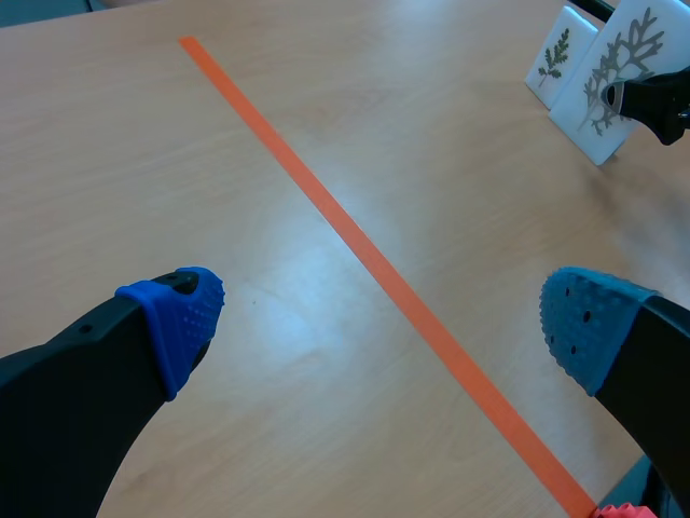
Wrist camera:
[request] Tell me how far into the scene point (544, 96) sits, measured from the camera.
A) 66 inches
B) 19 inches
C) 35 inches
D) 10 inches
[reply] B)
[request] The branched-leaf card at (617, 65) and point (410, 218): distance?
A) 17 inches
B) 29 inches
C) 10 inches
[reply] C)
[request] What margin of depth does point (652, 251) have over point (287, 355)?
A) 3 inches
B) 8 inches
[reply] A)
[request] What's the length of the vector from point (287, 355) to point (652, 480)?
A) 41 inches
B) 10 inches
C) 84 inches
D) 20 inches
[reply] B)
